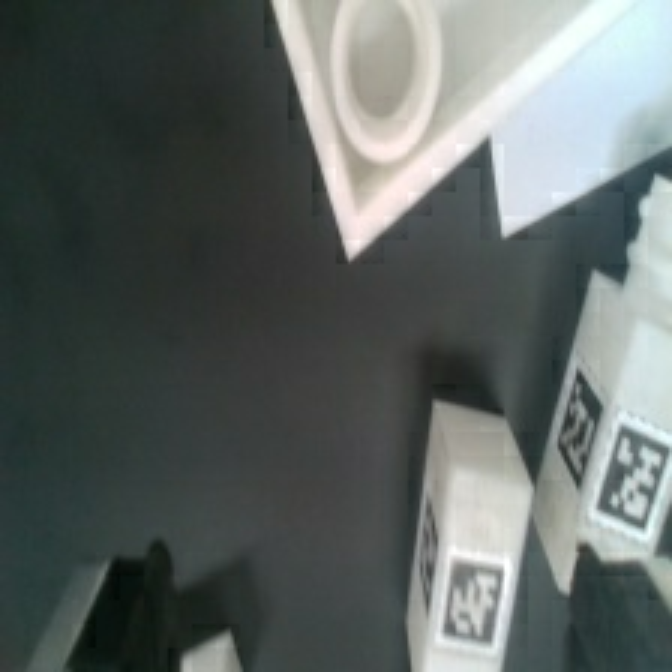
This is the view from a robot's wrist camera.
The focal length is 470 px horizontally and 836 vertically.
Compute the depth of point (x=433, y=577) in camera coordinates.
7.1 inches

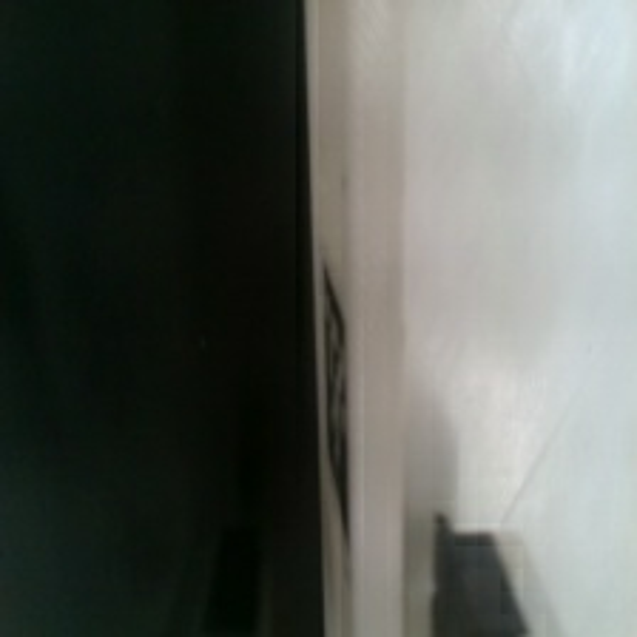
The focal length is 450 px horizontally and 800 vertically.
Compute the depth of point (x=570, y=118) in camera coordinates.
3.2 inches

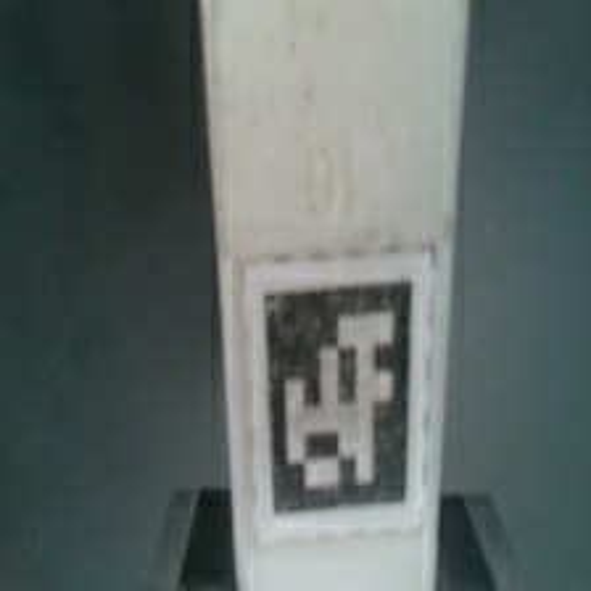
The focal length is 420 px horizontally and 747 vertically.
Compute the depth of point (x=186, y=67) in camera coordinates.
4.7 inches

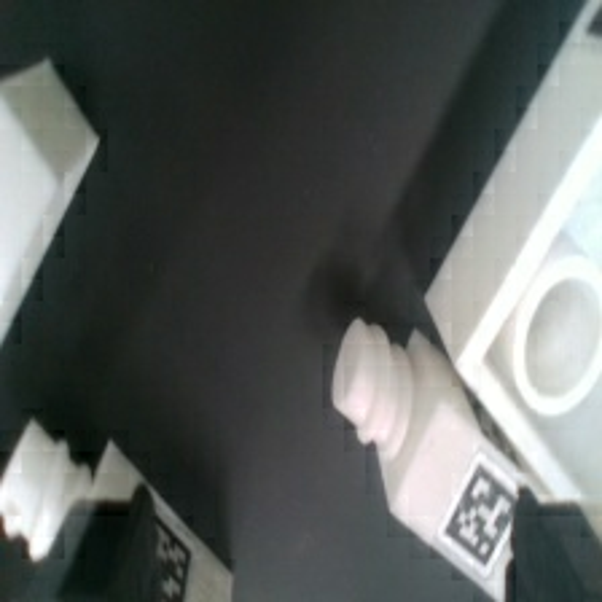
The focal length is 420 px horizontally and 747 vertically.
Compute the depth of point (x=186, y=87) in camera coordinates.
5.7 inches

